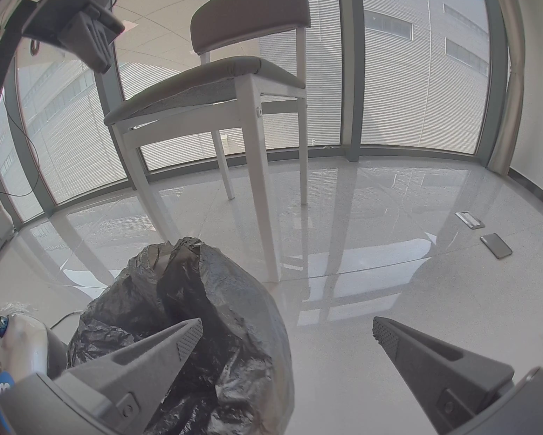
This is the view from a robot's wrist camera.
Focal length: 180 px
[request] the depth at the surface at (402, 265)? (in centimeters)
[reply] 41.1 cm
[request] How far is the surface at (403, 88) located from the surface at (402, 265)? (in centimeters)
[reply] 127.9 cm
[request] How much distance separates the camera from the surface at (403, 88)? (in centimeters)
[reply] 91.2 cm
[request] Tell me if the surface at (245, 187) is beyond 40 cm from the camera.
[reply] yes
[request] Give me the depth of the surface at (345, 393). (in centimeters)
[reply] 21.1 cm
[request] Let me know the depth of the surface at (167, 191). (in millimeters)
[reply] 1026 mm
